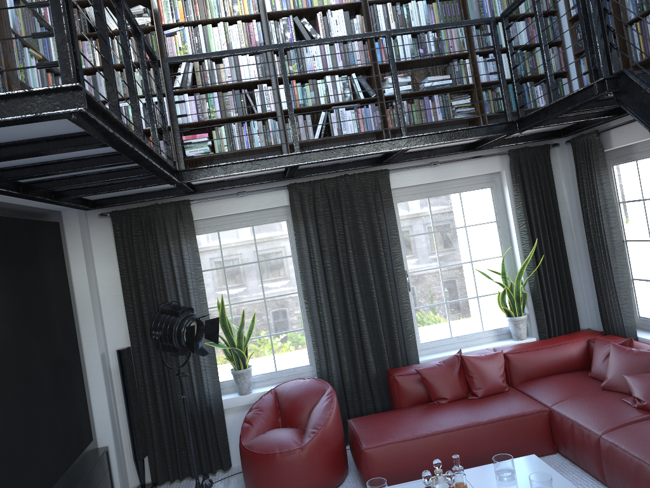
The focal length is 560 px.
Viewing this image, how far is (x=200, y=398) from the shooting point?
4.81m

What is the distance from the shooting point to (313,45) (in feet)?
14.0

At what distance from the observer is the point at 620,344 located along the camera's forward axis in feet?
14.3

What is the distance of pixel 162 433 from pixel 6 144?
3.18 m

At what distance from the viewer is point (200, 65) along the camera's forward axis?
479 cm

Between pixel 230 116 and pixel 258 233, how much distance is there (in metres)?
1.10

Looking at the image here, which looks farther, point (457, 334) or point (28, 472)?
point (457, 334)

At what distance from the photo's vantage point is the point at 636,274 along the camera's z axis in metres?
4.94

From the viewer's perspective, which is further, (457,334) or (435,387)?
(457,334)

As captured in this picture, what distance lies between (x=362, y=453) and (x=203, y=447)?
5.08 ft

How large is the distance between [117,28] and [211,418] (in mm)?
3424

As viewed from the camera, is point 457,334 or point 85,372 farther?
point 457,334

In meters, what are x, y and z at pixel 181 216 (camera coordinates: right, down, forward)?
(-1.25, -0.04, 4.90)

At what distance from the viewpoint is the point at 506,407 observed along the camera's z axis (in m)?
4.28

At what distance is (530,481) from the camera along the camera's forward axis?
3132mm

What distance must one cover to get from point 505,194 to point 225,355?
9.93ft

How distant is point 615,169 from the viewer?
4.98 metres

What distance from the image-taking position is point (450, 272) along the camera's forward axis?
5397 millimetres

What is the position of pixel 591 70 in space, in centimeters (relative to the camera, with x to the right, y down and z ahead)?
(160, -90, 337)

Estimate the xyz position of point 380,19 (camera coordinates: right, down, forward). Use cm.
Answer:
(49, -180, 500)

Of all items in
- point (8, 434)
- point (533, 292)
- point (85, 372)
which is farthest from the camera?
point (533, 292)

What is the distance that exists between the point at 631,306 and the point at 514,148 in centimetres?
173

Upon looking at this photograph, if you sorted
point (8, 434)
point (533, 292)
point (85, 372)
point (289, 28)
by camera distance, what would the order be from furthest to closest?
point (533, 292), point (289, 28), point (85, 372), point (8, 434)
